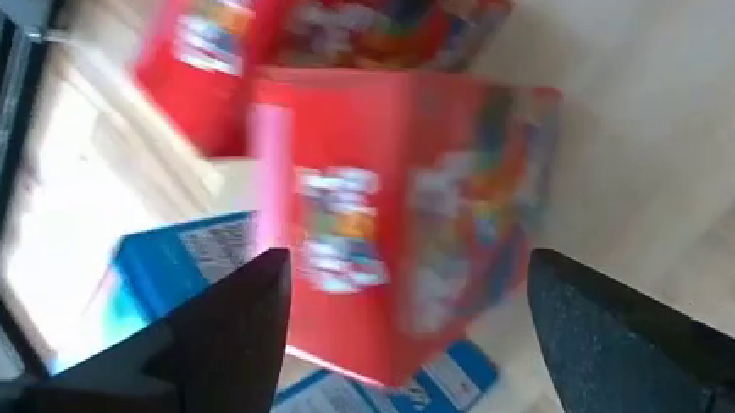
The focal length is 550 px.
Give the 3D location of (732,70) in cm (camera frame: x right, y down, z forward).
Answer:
(12.2, -4.5, 17.9)

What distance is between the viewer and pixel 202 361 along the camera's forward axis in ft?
0.207

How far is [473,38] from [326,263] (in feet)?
0.392

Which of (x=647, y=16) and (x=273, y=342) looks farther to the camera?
(x=647, y=16)

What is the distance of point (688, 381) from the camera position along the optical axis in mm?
63

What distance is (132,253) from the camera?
17.4 centimetres

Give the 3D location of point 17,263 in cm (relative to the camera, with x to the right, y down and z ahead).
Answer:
(-36.9, 6.0, 57.8)

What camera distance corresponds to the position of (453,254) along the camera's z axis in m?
0.146

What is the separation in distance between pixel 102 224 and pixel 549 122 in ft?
1.351

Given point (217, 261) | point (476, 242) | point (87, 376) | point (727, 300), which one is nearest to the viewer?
point (87, 376)

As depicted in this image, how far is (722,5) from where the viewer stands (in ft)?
0.584

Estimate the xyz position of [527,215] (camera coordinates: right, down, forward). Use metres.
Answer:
(0.058, 0.003, 0.201)

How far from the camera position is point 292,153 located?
0.125m

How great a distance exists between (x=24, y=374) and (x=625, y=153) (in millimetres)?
599

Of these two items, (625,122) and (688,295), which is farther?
(688,295)

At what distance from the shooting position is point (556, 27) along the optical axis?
0.682 ft

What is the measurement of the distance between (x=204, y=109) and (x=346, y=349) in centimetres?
7.0

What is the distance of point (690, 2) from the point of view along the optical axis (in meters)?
0.183

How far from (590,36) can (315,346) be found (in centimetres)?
15.3

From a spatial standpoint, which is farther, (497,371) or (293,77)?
(497,371)

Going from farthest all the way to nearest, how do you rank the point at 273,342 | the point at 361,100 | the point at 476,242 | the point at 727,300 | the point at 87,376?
the point at 727,300, the point at 476,242, the point at 361,100, the point at 273,342, the point at 87,376

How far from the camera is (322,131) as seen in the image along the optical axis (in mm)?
121

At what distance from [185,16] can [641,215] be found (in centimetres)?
16.8
